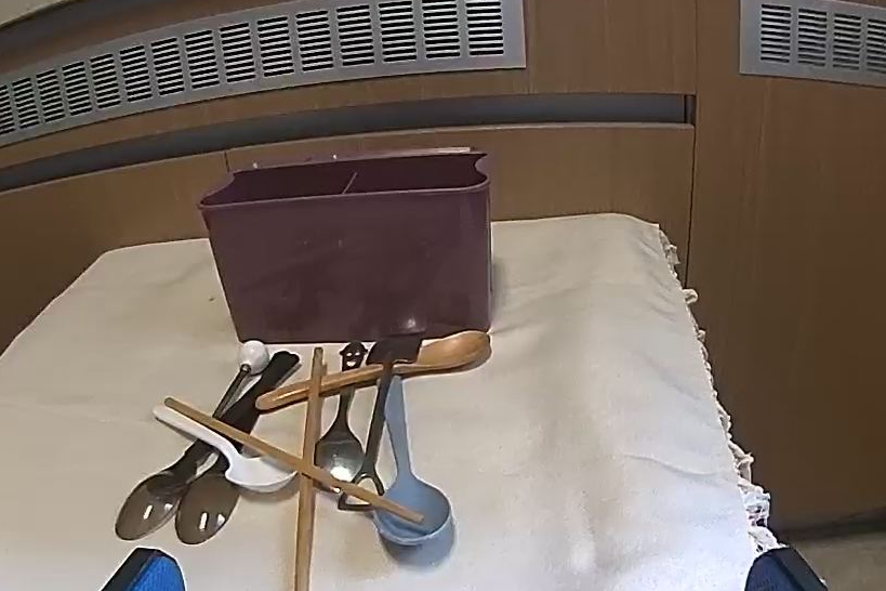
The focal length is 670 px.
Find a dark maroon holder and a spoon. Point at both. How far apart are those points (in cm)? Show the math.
Dark maroon holder: at (369, 245), depth: about 39.9 cm
Spoon: at (339, 450), depth: about 33.9 cm
Gap across the image: about 11.7 cm
Depth gap = 39.9 - 33.9 = 6.0 cm
Total distance = sqrt(gap across the image^2 + depth gap^2) = sqrt(11.7^2 + 6.0^2) = 13.1 cm
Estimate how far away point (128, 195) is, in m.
0.615
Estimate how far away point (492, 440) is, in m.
0.341
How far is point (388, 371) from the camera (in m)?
0.390
